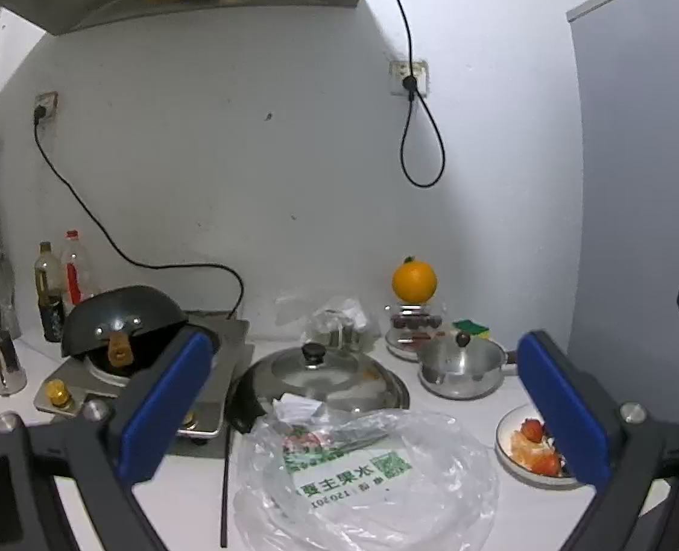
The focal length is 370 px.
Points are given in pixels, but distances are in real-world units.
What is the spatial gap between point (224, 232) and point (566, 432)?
843mm

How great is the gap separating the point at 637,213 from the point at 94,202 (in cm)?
122.4

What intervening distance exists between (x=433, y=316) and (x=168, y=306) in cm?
55.4

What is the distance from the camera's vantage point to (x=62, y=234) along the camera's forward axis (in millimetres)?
799

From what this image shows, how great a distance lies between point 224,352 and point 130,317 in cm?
18.7

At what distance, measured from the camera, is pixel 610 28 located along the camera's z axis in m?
0.459

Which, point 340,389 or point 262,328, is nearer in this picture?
point 340,389

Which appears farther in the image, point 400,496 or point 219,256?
point 219,256

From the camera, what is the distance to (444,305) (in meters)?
0.925

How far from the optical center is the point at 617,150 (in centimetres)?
54.1

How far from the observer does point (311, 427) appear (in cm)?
48.4

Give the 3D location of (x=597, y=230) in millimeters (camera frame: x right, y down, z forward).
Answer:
(541, -79, 638)

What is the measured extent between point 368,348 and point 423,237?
0.978 ft

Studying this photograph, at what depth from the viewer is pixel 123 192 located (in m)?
0.794

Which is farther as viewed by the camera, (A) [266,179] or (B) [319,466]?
(A) [266,179]

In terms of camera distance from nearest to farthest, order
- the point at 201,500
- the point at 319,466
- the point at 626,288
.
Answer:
the point at 201,500
the point at 319,466
the point at 626,288

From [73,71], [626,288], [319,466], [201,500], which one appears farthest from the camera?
[73,71]

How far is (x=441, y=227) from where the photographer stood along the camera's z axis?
2.880 ft

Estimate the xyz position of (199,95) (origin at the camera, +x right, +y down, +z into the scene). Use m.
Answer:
(-0.341, -0.416, 0.757)

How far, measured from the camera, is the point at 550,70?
0.800m

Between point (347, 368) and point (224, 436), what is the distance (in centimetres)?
23.9

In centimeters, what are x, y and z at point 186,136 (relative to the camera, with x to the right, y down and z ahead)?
(-37.0, -31.7, 77.9)

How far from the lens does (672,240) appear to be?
0.437 metres
